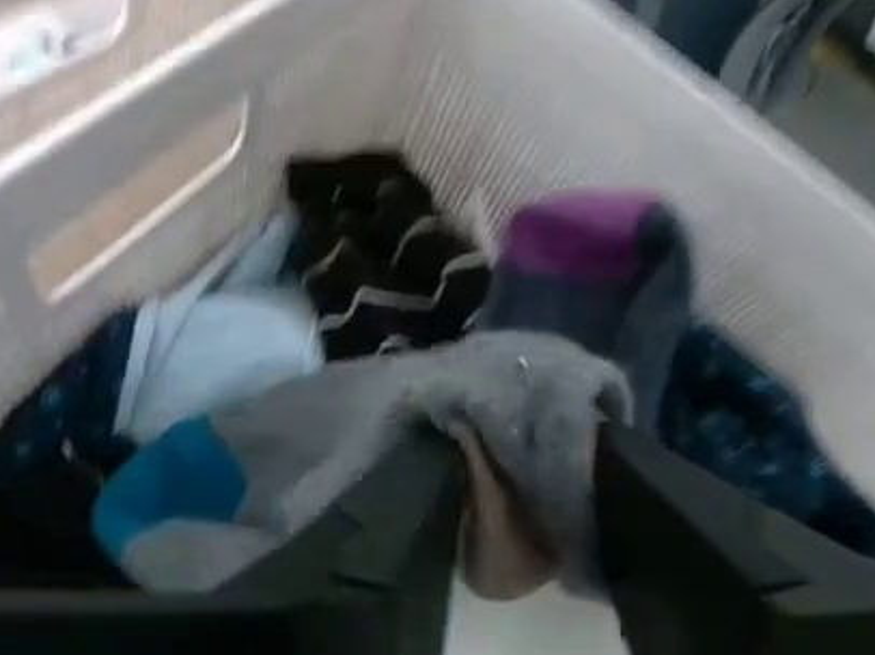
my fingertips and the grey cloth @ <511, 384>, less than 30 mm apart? Yes.
